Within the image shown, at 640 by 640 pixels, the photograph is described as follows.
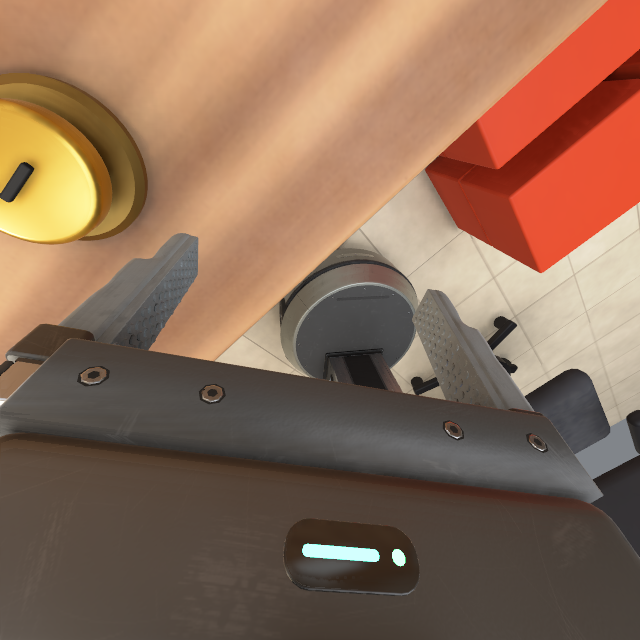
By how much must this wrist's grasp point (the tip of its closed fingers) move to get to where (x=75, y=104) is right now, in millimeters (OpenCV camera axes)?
(-116, -85, -2)

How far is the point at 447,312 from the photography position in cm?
13.8

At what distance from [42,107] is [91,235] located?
0.066 m

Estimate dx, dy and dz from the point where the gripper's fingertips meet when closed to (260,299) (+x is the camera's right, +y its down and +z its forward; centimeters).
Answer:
(-4.4, 0.3, 9.0)

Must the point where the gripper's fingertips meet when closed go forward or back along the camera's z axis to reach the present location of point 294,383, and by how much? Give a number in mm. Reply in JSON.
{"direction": "back", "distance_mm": 86}

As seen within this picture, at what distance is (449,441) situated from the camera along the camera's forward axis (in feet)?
0.207

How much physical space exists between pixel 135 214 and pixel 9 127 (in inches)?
2.47

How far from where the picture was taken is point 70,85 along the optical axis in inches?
5.89

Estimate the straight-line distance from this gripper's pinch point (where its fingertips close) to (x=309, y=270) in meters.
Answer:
0.087

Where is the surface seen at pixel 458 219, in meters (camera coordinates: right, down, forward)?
(0.528, -0.383, 1.172)

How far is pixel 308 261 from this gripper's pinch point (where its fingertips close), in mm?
84

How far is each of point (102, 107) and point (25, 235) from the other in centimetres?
7.4

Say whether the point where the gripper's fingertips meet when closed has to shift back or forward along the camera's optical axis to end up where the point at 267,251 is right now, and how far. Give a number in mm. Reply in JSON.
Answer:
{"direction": "forward", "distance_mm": 69}

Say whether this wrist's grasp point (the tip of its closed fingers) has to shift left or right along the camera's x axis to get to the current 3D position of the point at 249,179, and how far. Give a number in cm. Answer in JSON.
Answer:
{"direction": "left", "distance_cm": 4.2}

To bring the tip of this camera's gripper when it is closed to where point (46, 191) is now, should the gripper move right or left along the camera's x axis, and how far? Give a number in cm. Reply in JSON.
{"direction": "left", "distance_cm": 12.1}

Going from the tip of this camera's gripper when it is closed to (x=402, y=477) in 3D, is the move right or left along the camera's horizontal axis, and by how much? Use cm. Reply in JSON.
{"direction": "right", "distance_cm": 1.8}

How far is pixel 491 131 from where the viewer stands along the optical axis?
2.135 ft

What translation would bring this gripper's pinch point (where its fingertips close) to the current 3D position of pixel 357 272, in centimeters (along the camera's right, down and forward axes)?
(12.8, -14.0, 87.9)

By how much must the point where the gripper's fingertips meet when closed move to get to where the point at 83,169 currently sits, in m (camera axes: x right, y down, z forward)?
(-0.103, -0.048, -0.014)

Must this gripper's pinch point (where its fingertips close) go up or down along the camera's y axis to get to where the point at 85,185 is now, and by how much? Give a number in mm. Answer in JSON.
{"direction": "up", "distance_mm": 42}
